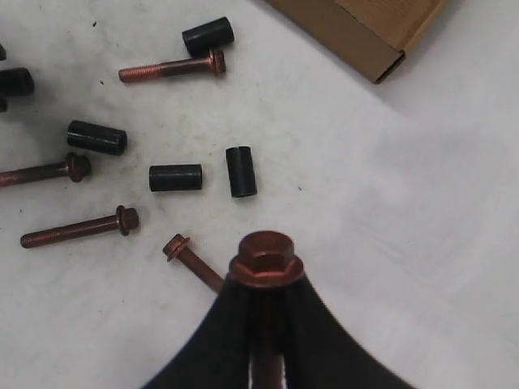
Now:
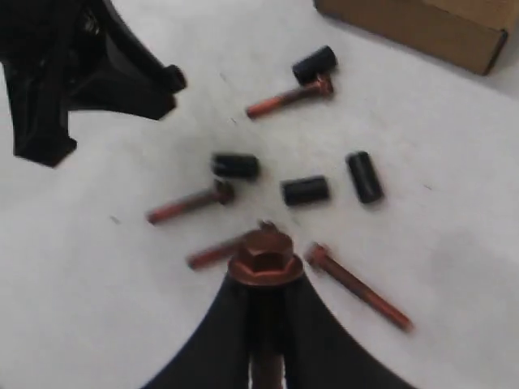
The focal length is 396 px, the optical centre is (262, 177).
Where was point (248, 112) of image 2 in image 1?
[122, 76]
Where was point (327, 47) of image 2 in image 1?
[225, 18]
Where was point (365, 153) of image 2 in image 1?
[247, 148]
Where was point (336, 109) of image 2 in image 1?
[225, 90]
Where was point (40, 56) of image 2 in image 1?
moved
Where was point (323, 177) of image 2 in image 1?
[199, 165]
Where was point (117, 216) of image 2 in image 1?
out of view
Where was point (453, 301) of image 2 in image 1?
hidden
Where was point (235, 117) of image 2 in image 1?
[105, 78]
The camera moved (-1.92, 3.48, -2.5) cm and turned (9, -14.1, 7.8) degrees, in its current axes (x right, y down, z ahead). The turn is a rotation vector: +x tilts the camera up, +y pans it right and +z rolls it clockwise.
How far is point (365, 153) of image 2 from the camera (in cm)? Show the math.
In image 1: (247, 148)
Lens distortion: small
Without the rotation = (247, 148) rotated by (-9, 14.1, -7.8) degrees = (346, 206)
Shift in y = 206 - 153 = 53 px
Pixels from centre = 206 - 177 = 29 px
Depth = (focal length * move down - pixels from centre * move ahead) / shift = (396 * 3.48 - 29 * (-2.5)) / 53 = (1378.08 - (-72.5)) / 53 = 1450.58 / 53 = 27.4 cm
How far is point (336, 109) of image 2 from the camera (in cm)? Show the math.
In image 1: (225, 90)
Lens distortion: small
Without the rotation = (225, 90) rotated by (-9, 14.1, -7.8) degrees = (316, 152)
Shift in y = 152 - 109 = 43 px
Pixels from centre = 152 - 177 = -25 px
Depth = (focal length * move down - pixels from centre * move ahead) / shift = (396 * 3.48 - (-25) * (-2.5)) / 43 = (1378.08 - 62.5) / 43 = 1315.58 / 43 = 30.6 cm
